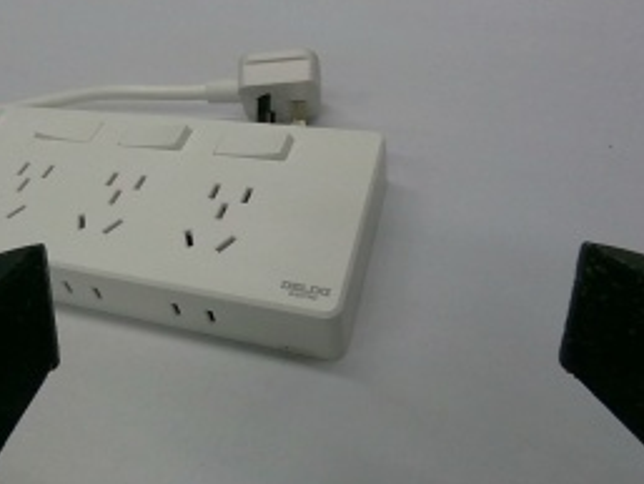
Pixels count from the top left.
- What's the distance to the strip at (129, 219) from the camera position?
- roughly 187 millimeters
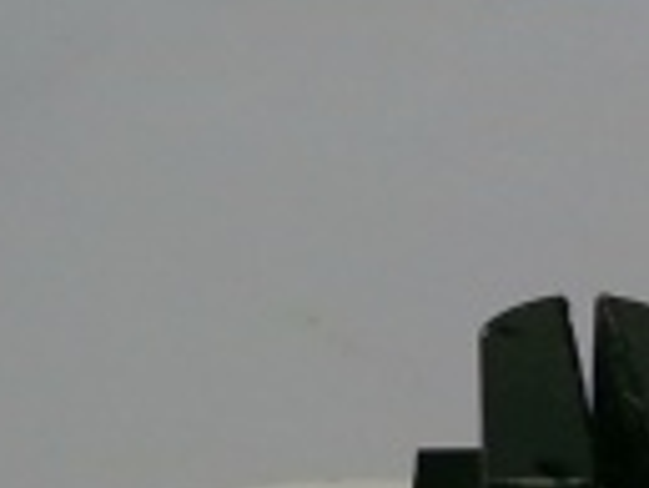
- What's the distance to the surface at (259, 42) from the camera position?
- roughly 395 millimeters
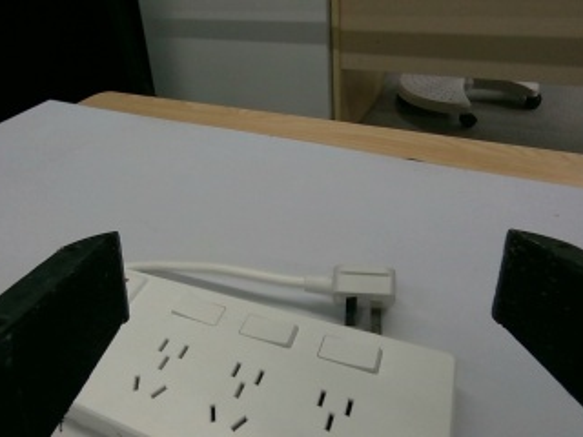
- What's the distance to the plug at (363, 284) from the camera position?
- roughly 221 millimeters
